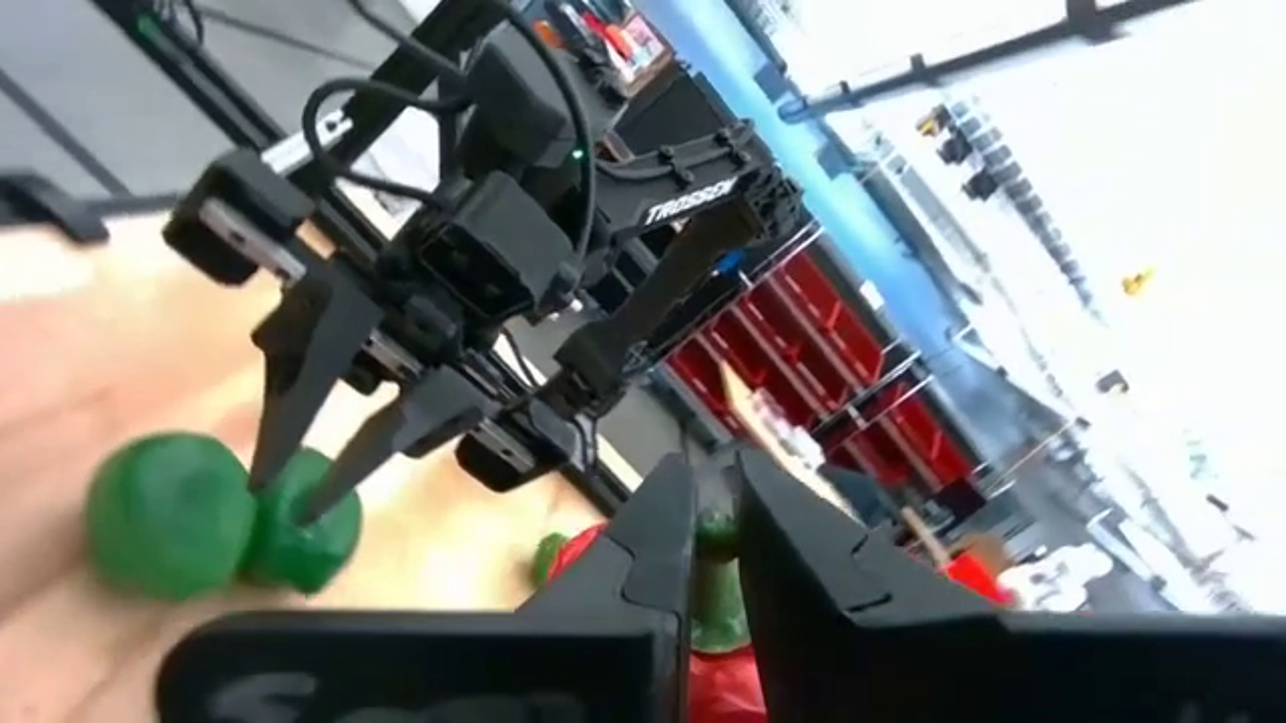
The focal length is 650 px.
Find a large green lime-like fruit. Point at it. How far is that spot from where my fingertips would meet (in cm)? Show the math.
Where the fingertips would meet: pixel (708, 476), depth ≈ 10.9 cm
Large green lime-like fruit: pixel (171, 501), depth ≈ 29.2 cm
Ahead = object depth - fingertip depth = 29.2 - 10.9 = 18.3 cm
Right of the fingertips ≈ -22.6 cm
Down from the fingertips ≈ 4.3 cm
Straight-line distance = √(ahead² + right² + down²) = √(18.3² + (-22.6)² + 4.3²) = 29.4 cm
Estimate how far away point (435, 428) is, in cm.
25.9
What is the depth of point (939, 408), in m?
4.478
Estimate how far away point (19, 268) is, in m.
0.369
